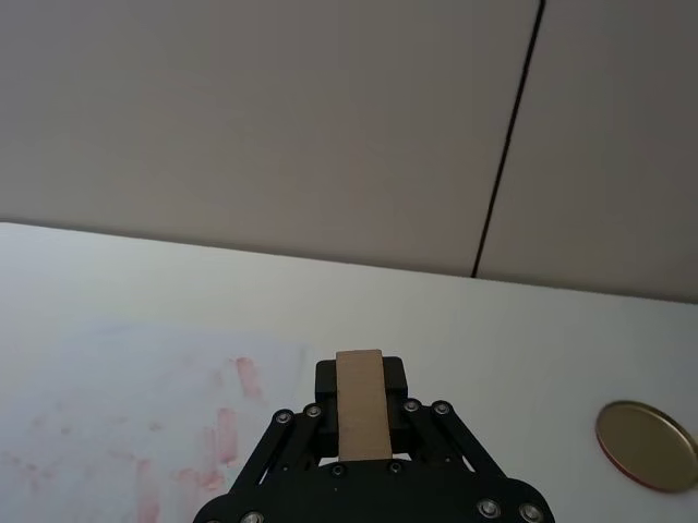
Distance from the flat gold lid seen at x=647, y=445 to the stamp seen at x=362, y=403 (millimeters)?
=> 270mm
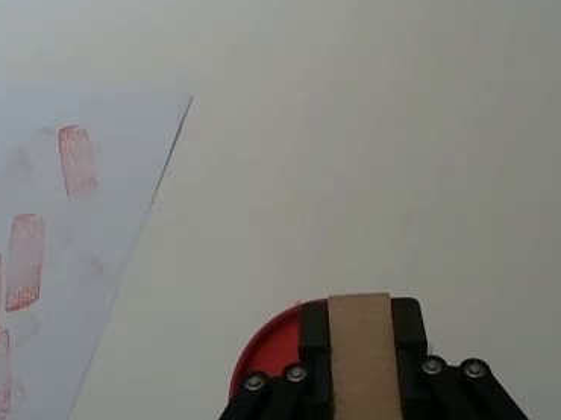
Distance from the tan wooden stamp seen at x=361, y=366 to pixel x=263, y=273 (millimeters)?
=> 80mm
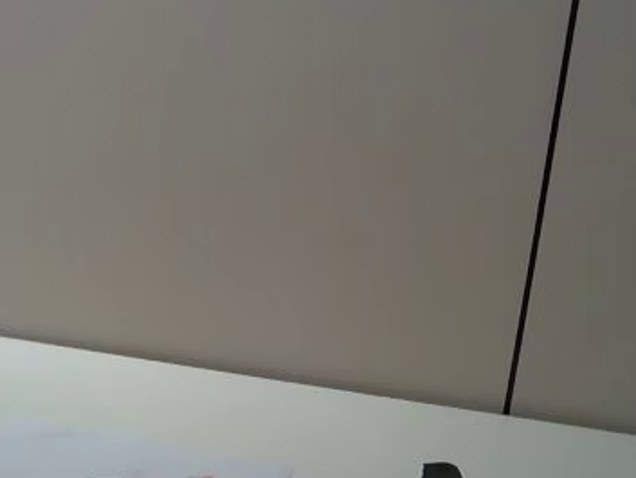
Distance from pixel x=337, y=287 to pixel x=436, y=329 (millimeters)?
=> 80mm
